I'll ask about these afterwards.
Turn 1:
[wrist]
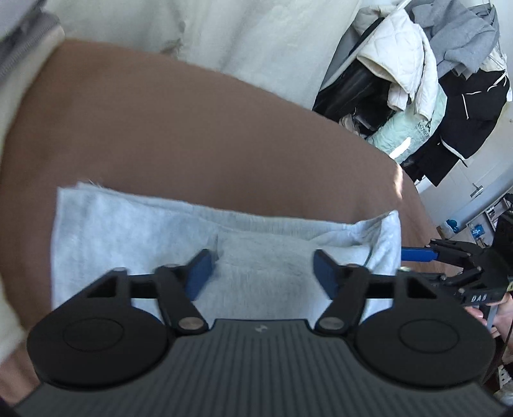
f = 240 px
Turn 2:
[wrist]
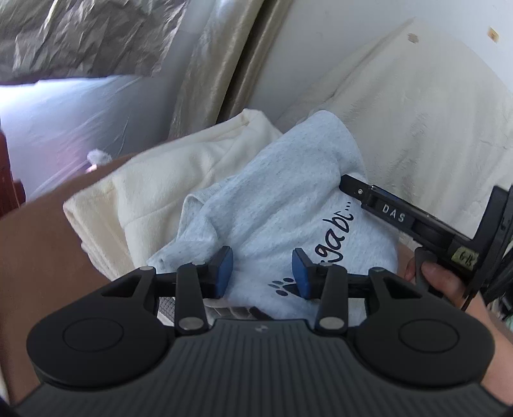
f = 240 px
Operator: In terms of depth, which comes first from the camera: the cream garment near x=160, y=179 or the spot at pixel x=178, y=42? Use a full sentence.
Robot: Weighing the cream garment near x=160, y=179 against the spot at pixel x=178, y=42 for camera distance, the nearer is the cream garment near x=160, y=179.
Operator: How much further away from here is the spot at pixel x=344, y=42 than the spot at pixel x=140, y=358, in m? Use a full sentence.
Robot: Seen from the camera, the spot at pixel x=344, y=42 lies further off than the spot at pixel x=140, y=358 by about 0.659 m.
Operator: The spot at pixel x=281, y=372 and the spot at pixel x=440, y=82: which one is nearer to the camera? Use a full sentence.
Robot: Of the spot at pixel x=281, y=372 and the spot at pixel x=440, y=82, the lower depth value goes to the spot at pixel x=281, y=372.
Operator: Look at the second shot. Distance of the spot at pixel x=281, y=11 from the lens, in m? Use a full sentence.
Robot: The z-distance from the camera to the spot at pixel x=281, y=11 is 0.660 m.
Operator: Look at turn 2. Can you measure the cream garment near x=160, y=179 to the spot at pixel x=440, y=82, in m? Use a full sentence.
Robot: The 3D distance between the cream garment near x=160, y=179 and the spot at pixel x=440, y=82 comes to 0.702 m.
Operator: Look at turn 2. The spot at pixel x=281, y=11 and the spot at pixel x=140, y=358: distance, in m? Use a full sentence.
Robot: The 3D distance between the spot at pixel x=281, y=11 and the spot at pixel x=140, y=358 comes to 0.990 m.
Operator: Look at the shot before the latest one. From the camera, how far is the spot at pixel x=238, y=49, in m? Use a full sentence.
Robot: The range from the camera to the spot at pixel x=238, y=49 is 0.478 m.
